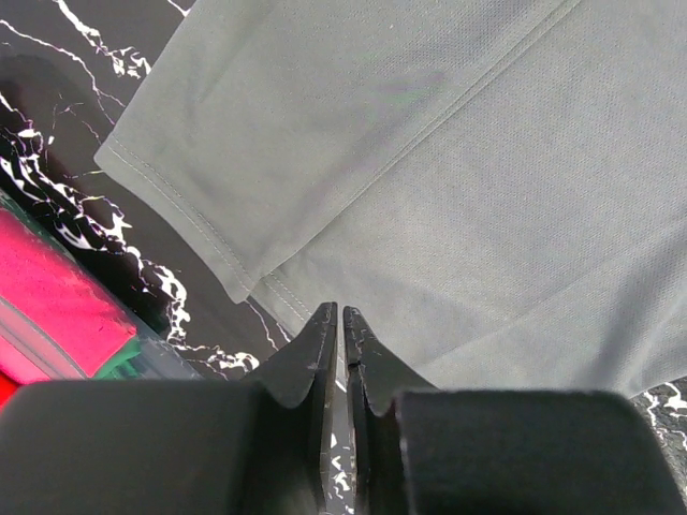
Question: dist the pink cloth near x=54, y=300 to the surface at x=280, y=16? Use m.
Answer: 0.220 m

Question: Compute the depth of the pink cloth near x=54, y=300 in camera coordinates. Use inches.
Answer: 10.4 in

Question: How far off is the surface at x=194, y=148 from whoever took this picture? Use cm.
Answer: 23.6 cm

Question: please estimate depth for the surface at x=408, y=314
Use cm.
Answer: 24.9 cm

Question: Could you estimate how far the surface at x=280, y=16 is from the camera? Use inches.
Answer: 7.8 in

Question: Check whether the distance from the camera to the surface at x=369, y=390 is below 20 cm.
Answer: Yes

